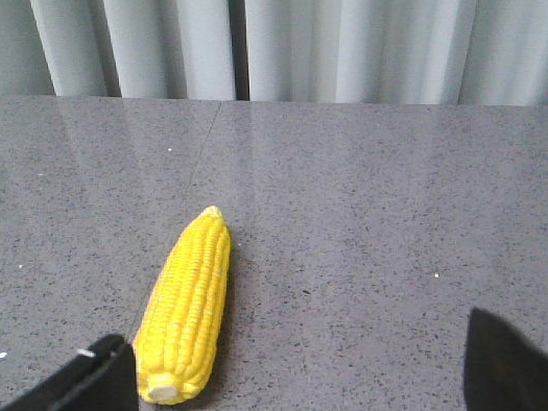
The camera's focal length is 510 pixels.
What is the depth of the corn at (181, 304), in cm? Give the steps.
True size: about 4.7 cm
Opposite edges: (150, 298), (222, 312)
Size in pixels = sqrt((222 - 150)^2 + (312 - 298)^2) = 73 px
Distance from the camera = focal length * true size / size in pixels = 510 * 4.7 / 73 = 32.8 cm
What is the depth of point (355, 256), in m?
0.429
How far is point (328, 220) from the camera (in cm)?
46.9
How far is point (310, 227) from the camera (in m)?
0.460
